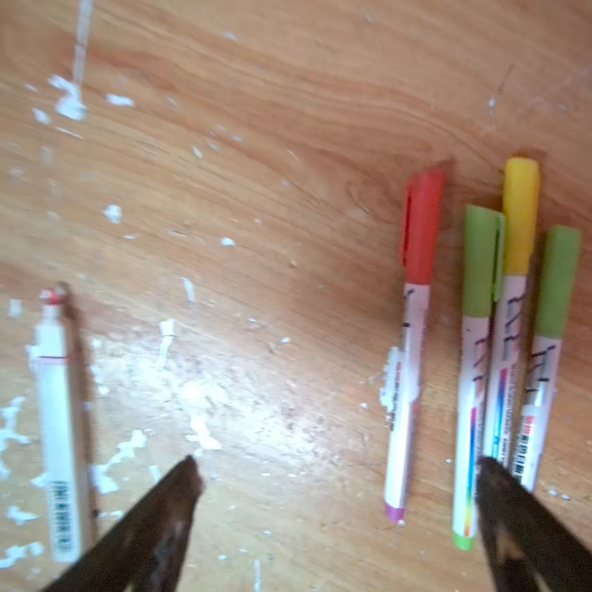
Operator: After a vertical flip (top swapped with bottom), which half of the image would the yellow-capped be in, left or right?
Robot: Right.
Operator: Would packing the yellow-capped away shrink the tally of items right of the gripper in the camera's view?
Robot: Yes.
